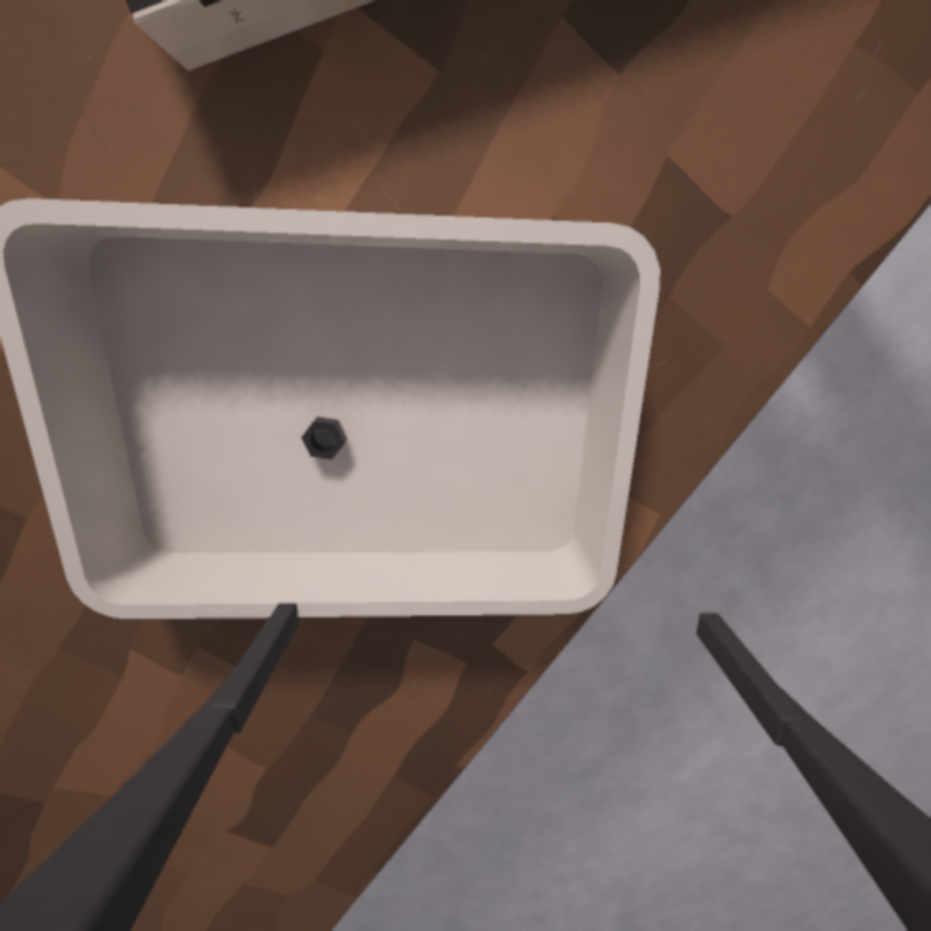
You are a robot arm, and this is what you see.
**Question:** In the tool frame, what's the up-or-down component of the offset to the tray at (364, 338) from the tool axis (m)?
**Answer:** Offset is 0.067 meters up.

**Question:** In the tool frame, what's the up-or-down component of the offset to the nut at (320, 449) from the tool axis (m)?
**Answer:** Offset is 0.020 meters up.

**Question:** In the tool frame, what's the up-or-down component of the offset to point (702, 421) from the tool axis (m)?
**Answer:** Offset is 0.028 meters up.

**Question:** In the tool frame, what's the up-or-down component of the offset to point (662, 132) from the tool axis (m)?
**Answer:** Offset is 0.143 meters up.

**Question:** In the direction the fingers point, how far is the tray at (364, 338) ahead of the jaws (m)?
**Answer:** Around 0.100 meters forward.

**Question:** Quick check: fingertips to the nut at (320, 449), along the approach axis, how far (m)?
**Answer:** Roughly 0.095 meters.

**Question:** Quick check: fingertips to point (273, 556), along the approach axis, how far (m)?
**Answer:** That'd be 0.098 meters.

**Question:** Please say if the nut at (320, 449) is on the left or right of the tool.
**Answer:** From what I can see, left.

